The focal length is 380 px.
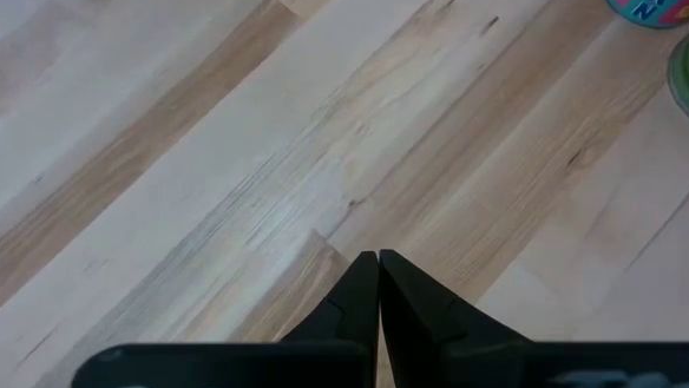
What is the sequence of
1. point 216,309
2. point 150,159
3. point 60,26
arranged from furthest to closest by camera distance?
1. point 60,26
2. point 150,159
3. point 216,309

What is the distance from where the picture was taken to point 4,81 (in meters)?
0.228

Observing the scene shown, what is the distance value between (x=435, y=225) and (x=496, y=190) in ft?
0.124

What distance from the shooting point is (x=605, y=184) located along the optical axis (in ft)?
0.663

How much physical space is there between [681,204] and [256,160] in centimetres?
22.5

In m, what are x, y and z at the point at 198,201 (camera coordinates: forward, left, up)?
(0.207, 0.079, -0.004)

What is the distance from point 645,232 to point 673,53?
106mm

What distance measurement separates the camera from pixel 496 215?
0.200 meters

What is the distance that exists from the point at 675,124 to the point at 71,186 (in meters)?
0.335

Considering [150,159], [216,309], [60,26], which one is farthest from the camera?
[60,26]

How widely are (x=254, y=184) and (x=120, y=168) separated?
0.254ft

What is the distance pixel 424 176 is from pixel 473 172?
2.7 centimetres

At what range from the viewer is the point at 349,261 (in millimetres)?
197

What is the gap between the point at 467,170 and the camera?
20.6 centimetres

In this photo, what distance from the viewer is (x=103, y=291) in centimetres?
19.7

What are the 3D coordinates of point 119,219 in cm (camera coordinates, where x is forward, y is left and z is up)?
(20.6, 12.3, -1.4)

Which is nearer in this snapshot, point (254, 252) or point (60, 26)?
point (254, 252)

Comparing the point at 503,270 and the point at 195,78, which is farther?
the point at 195,78

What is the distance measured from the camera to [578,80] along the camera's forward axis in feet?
0.710

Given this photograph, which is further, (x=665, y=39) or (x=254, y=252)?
(x=665, y=39)

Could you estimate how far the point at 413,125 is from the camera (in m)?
0.213

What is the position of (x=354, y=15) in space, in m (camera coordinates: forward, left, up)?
(0.231, -0.006, 0.107)

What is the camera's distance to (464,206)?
202 mm
